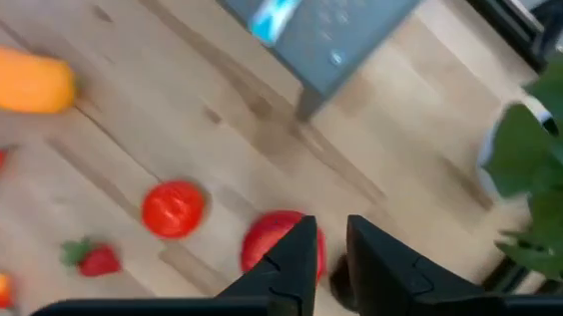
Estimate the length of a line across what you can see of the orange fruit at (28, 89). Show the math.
Actual size ≈ 5.0 cm
Endpoints: (24, 112), (35, 55)
Size in pixels = sqrt((35 - 24)^2 + (112 - 55)^2) = 58 px
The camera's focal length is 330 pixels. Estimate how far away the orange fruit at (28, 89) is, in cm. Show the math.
Distance = focal length * actual size / size in pixels = 330 * 5.0 / 58 = 28.4 cm
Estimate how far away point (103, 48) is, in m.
0.314
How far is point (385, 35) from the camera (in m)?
0.207
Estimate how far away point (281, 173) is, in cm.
33.3
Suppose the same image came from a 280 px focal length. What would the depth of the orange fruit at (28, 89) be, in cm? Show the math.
Distance = focal length * actual size / size in pixels = 280 * 5.0 / 58 = 24.1 cm
